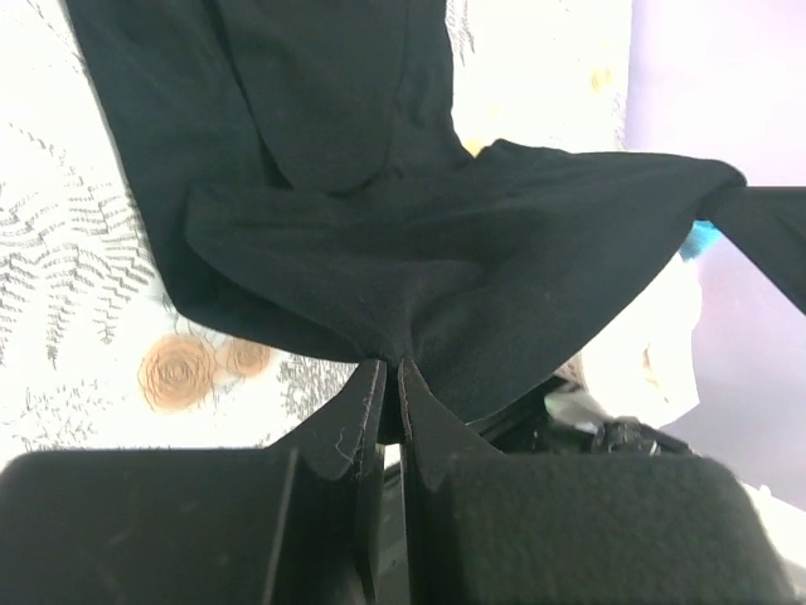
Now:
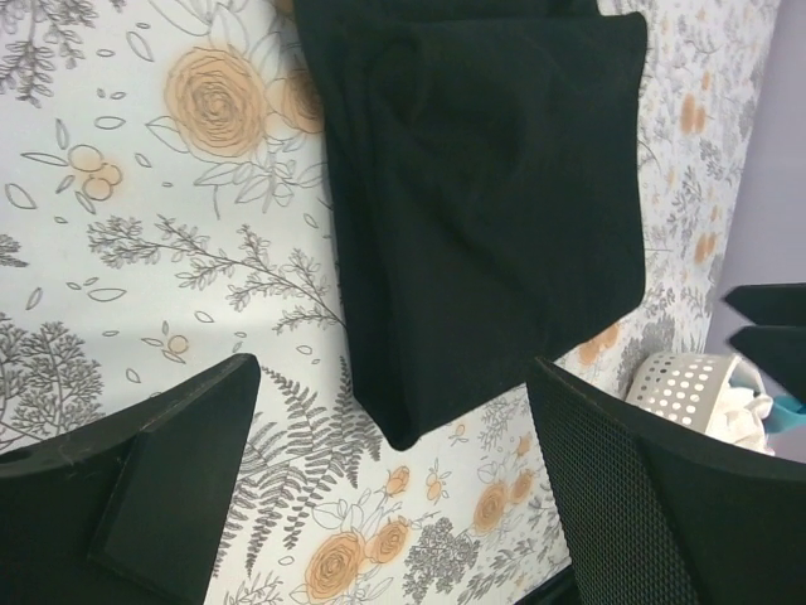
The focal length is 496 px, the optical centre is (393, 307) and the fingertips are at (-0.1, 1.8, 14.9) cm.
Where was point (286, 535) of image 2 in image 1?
[98, 327]
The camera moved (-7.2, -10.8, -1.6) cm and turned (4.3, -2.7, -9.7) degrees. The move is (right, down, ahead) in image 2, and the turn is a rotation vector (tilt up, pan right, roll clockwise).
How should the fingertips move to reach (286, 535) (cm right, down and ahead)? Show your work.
In image 1: (98, 327)
Lens distortion: small
Corrected for the turn = (98, 327) rotated by (-4.3, 2.7, 9.7) degrees = (126, 316)
Parallax in y = 316 − 535 = -219 px
Pixels from centre = 316 − 307 = 9 px
Depth = (focal length × move down − pixels from centre × move ahead) / parallax = (496 × (-10.8) − 9 × (-1.6)) / (-219) = (-5356.8 − (-14.4)) / (-219) = -5342.4 / (-219) = 24.4 cm
Right of the camera = (x − centre x) × depth / focal length = (286 − 393) × 24.4 / 496 = -5.3 cm
Down from the camera = (y − centre y) × depth / focal length = (535 − 307) × 24.4 / 496 = 11.2 cm
From the fingertips = (right, down, depth) − fingertips = (-5.3, 11.2, 24.4) − (-0.1, 1.8, 14.9) = (-5.2, 9.4, 9.5) cm
Between the fingers? no
